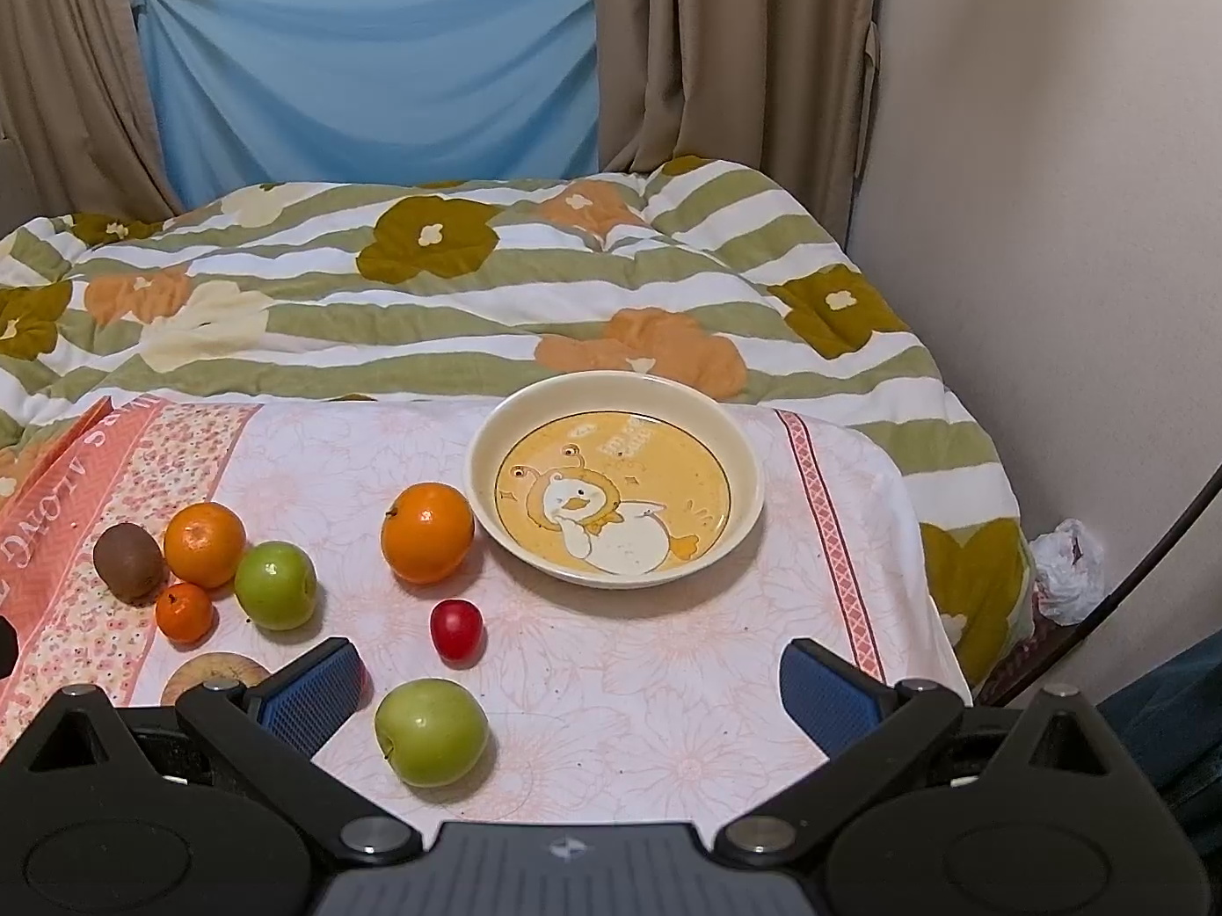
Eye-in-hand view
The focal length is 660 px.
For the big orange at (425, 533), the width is 5 cm.
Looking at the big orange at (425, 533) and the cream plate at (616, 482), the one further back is the cream plate.
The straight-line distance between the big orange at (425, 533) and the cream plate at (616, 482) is 15 cm.
